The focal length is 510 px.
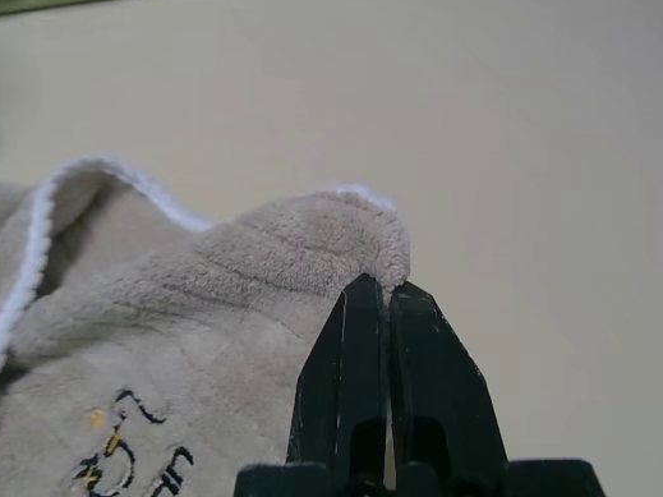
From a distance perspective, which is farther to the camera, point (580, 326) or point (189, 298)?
point (580, 326)

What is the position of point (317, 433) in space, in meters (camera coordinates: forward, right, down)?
(0.080, -0.002, 0.030)

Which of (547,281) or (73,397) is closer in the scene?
(73,397)

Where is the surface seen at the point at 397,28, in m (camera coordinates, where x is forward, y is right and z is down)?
(0.484, 0.064, -0.210)

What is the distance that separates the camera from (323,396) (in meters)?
0.09

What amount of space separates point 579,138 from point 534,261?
16.2 cm

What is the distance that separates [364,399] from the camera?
8.5cm

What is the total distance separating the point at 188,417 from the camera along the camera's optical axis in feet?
0.52

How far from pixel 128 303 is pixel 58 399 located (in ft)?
0.15

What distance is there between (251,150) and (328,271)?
206 millimetres

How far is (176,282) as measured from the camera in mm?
163

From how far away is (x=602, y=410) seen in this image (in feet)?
0.82

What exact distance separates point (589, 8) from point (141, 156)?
57.6 cm

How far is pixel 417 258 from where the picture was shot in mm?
294

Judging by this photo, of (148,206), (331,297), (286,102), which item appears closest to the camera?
(331,297)

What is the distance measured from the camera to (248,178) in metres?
0.31

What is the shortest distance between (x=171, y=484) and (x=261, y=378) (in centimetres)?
4.2

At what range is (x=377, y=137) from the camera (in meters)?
0.36

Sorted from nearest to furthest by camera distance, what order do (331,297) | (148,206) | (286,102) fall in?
(331,297) < (148,206) < (286,102)

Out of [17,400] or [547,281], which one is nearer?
[17,400]

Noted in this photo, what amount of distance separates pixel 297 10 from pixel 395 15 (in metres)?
0.10

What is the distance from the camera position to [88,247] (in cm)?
23.8

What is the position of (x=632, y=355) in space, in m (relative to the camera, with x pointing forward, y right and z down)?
(0.276, 0.166, 0.059)
